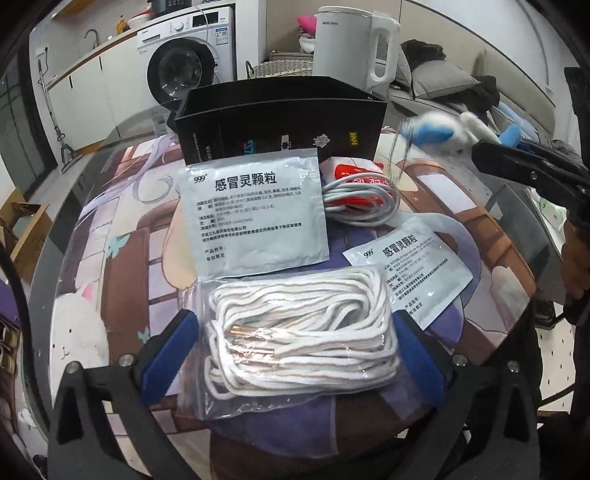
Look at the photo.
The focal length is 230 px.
Q1. How long would a straight line from the point at x=390, y=166 to the point at x=195, y=328 be?
Options: 0.053 meters | 0.236 meters | 0.111 meters
A1. 0.236 meters

Q2. How far away does the point at x=400, y=305 sit from the point where this was shot?
Options: 0.120 meters | 0.217 meters
A2. 0.120 meters

Q3. What is the depth value of the point at x=195, y=328?
Options: 0.204 meters | 0.098 meters
A3. 0.098 meters

